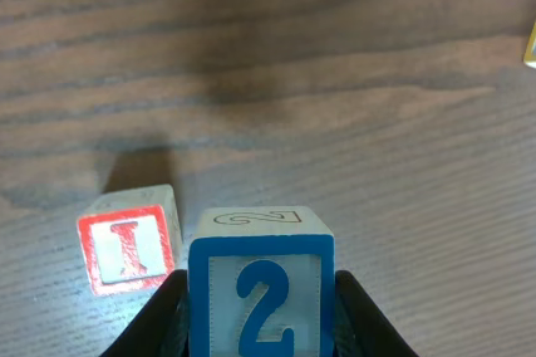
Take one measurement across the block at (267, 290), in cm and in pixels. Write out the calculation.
Real size ≈ 2.8 cm
Opposite edges: (188, 290), (333, 290)
Size in the image = 333 − 188 = 145 px
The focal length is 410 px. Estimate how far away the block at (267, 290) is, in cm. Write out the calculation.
Distance = focal length × real size / size in the image = 410 × 2.8 / 145 = 7.9 cm
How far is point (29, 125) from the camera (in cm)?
16.1
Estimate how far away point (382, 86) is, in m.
0.172
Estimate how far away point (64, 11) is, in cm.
15.6
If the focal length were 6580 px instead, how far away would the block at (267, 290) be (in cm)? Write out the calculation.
Distance = focal length × real size / size in the image = 6580 × 2.8 / 145 = 127.1 cm
